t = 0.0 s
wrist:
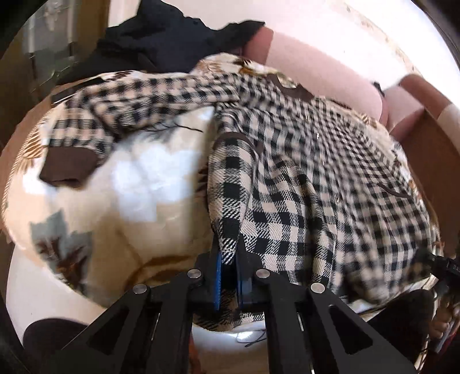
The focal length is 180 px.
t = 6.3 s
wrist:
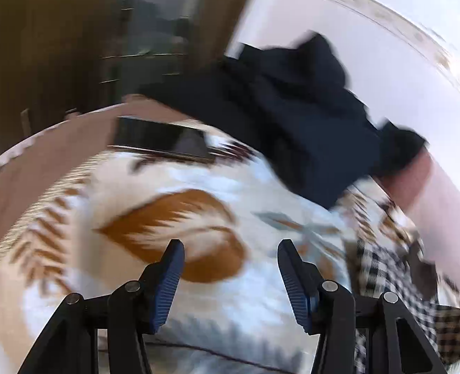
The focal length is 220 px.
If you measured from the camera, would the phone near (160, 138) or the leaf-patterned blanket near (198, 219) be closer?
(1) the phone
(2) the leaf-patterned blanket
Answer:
2
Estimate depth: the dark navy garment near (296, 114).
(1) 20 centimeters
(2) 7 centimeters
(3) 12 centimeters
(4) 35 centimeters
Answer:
4
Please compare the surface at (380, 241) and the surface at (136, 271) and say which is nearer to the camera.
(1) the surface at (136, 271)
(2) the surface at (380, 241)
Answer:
1
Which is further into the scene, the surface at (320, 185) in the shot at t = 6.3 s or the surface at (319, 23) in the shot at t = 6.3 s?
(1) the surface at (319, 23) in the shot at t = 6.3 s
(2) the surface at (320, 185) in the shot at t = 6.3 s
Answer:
1
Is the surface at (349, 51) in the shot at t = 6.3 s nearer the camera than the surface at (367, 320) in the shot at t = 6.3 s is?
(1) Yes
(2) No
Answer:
2
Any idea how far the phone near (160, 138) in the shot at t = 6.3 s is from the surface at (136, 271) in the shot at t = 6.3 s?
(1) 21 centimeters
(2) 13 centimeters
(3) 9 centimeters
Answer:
1
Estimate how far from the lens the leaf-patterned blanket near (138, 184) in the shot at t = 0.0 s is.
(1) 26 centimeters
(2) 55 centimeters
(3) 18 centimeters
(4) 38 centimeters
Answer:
3
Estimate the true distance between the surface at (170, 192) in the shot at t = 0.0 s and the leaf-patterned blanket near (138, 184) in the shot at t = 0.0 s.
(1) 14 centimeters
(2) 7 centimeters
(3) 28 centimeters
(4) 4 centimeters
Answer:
4
